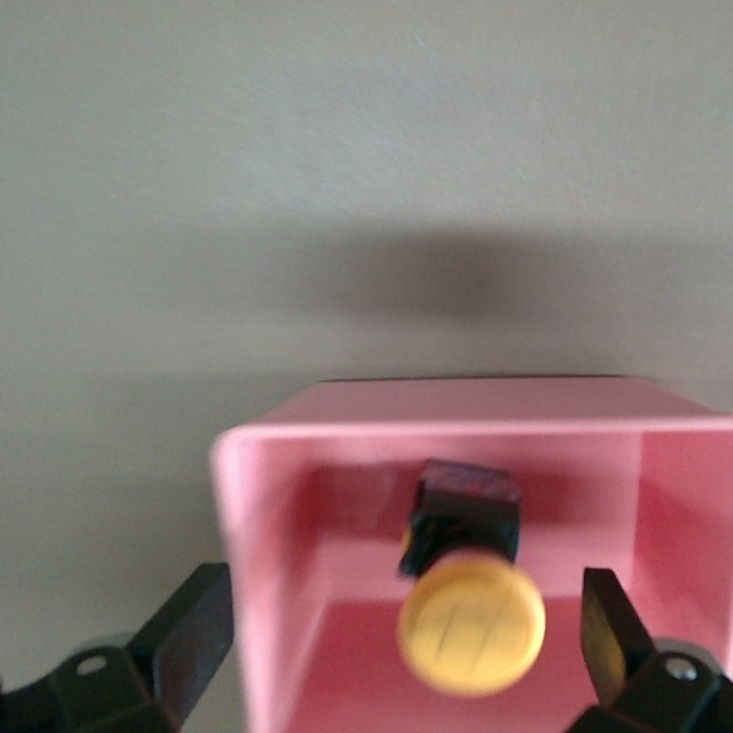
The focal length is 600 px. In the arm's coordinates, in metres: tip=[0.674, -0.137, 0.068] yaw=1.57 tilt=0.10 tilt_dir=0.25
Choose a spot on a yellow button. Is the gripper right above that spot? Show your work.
Yellow button: at (471, 622)
Where the gripper would land: (412, 582)
Gap right in the picture ~ 0.016 m
Gap up in the picture ~ -0.006 m
Picture right, in the arm's axes = (cos(yaw), sin(yaw)) = (cos(1.57), sin(1.57)) = (0.001, 1.000)
Picture up, in the arm's axes = (-sin(yaw), cos(yaw)) = (-1.000, 0.001)
Move = gap right * picture right + gap up * picture up = 0.016 * (0.001, 1.000) + (-0.006) * (-1.000, 0.001) = (0.006, 0.016) m
New position = tip + move = (0.674, -0.137) + (0.006, 0.016) = (0.680, -0.121) m
Length of the move = sqrt(0.006**2 + 0.016**2) = 0.017 m
Lined up (within 0.02 m)? 0.017 < 0.02, so yes
